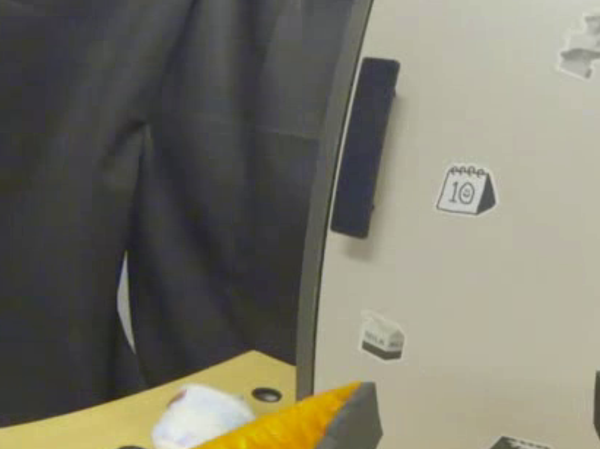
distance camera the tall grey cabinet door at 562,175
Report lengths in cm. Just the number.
27.6
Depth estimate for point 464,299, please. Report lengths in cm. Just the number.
32.4
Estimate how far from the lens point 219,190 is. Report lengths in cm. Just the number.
102.5
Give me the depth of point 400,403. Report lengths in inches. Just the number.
14.4
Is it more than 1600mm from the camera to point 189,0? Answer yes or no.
No.
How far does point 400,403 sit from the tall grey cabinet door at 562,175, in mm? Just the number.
251
